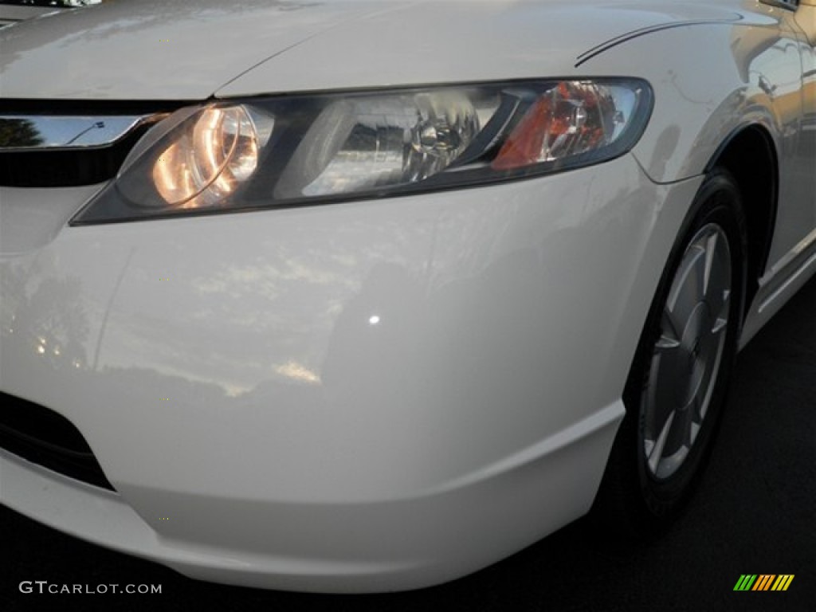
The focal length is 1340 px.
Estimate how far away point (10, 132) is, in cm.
168.2
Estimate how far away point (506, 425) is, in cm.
157.9
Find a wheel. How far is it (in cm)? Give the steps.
Location: (681, 368)
Edges: (636, 535), (727, 172)
Span in the image = sqrt((727 - 636)^2 + (535 - 172)^2) = 374 px
Actual span ≈ 54.6 cm
Distance from the camera = focal length * actual span / span in the image = 1340 * 54.6 / 374 = 195.6 cm
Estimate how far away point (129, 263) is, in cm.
154.4
